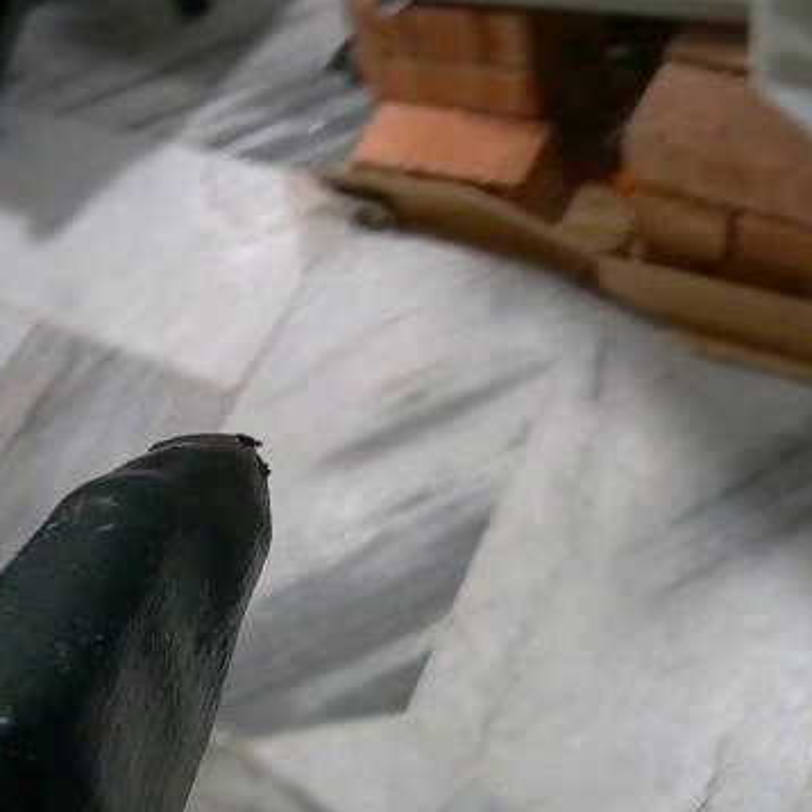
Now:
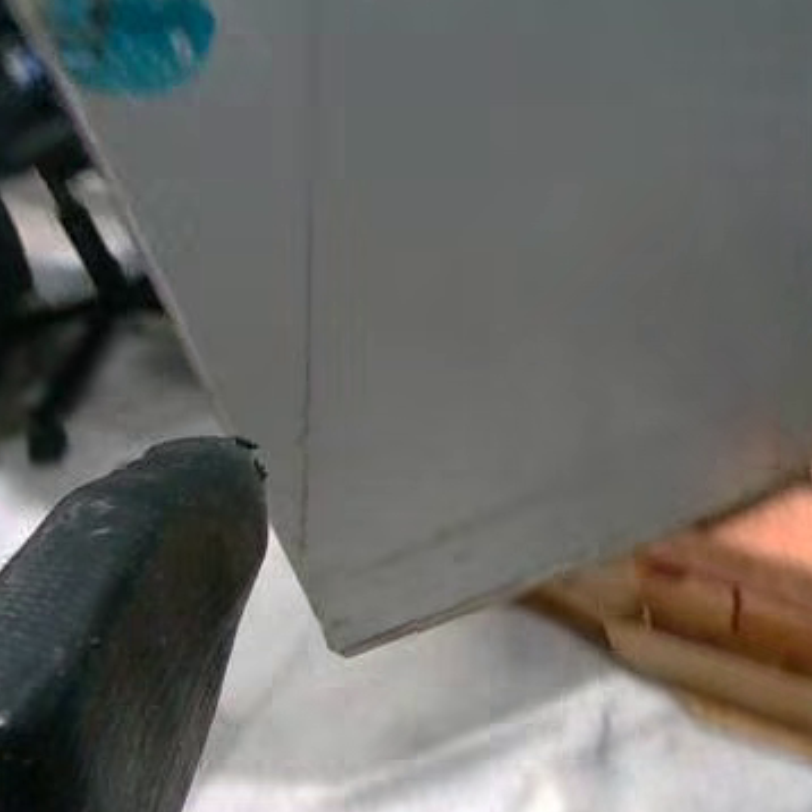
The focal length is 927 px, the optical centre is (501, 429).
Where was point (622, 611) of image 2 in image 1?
[613, 247]
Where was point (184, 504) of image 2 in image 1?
on the gripper
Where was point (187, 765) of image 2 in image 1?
on the gripper
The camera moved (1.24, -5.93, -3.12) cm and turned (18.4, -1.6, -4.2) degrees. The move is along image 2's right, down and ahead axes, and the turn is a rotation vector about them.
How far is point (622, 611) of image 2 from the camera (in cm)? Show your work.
Match in image 1: (613, 247)
Lens distortion: small
Without the rotation = (613, 247) rotated by (-18.4, 1.6, 4.2) degrees = (640, 557)
Disparity in y = 557 - 611 = -54 px
Pixels from centre = 557 - 429 = 128 px
Depth = (focal length * move down - pixels from centre * move ahead) / disparity = (927 * (-5.93) - 128 * (-3.12)) / (-54) = (-5497.11 - (-399.36)) / (-54) = -5097.75 / (-54) = 94.4 cm
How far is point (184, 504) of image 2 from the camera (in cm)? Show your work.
Match in image 1: it moves with the camera, so can't triangulate
Depth ≈ 7.9 cm
